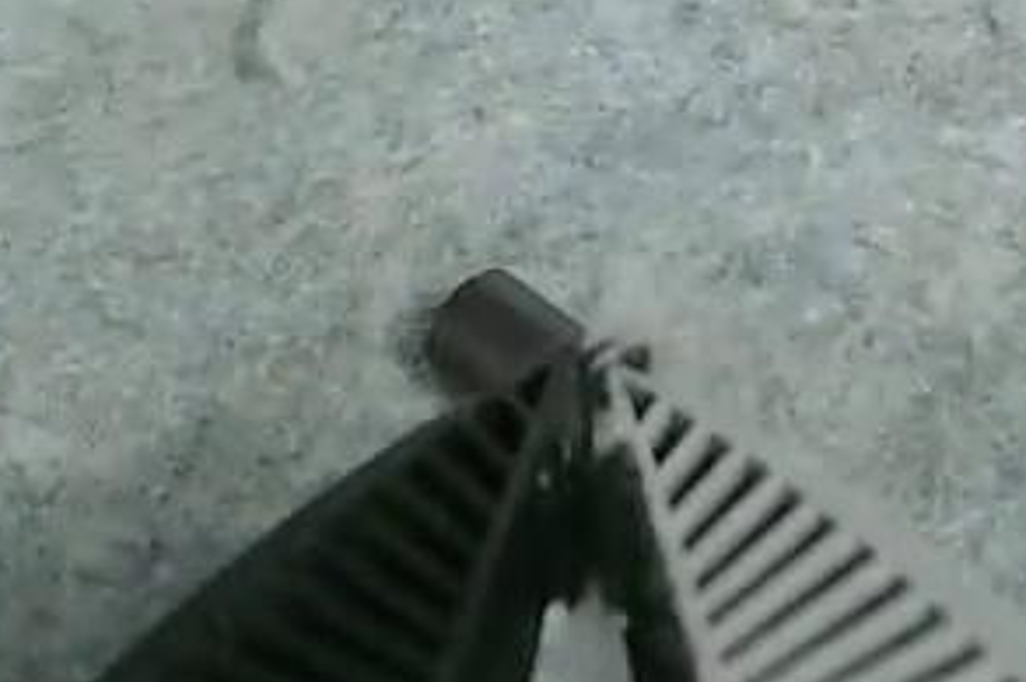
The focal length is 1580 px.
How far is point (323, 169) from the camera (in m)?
0.255
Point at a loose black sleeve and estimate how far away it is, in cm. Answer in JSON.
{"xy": [498, 330], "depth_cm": 21.5}
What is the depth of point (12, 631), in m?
0.204
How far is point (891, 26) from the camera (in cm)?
27.3
